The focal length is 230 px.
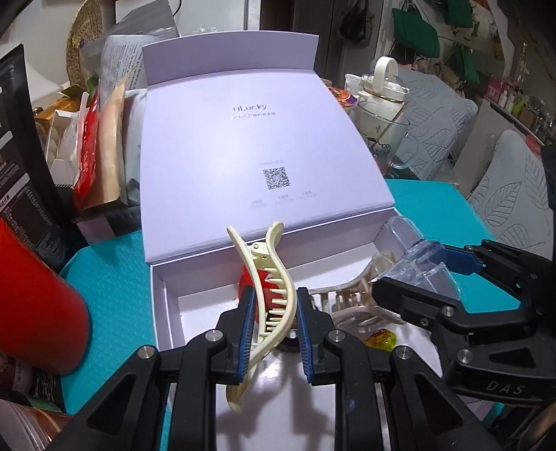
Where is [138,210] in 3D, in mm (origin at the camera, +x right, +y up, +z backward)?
(-150, 18, -208)

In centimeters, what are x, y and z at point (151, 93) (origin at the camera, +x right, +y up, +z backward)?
(-14.3, 15.4, -19.4)

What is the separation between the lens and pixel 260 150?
0.186 meters

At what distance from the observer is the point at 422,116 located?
50.9cm

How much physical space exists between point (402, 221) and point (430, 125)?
0.524 m

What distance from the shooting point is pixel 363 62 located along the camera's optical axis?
1.458m

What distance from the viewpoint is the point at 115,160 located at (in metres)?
0.170

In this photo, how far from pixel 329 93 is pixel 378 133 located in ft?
0.317

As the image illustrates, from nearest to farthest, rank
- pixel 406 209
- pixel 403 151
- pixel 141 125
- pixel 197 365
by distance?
pixel 197 365, pixel 141 125, pixel 406 209, pixel 403 151

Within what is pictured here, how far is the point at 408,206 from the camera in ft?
0.913

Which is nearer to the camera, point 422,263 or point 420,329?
point 422,263

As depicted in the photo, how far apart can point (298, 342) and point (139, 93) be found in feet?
1.049

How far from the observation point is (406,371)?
53 millimetres

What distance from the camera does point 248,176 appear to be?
0.573 ft

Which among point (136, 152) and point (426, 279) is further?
point (136, 152)

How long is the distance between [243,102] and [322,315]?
0.210 metres

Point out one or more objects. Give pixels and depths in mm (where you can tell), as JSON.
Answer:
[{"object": "cream hair clip", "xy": [270, 298], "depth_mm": 111}, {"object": "open lavender box", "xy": [166, 309], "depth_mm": 140}, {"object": "red canister", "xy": [22, 302]}]

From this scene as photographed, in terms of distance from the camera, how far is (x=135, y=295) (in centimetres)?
17.2
